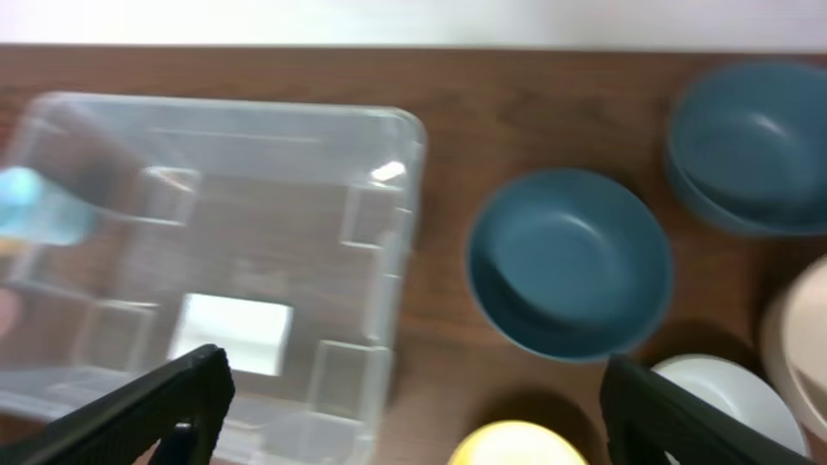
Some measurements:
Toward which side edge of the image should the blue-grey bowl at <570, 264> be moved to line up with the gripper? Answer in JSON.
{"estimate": "left"}

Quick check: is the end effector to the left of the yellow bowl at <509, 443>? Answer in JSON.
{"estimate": true}

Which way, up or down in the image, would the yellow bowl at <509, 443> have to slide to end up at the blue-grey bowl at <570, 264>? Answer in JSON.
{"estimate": "up"}

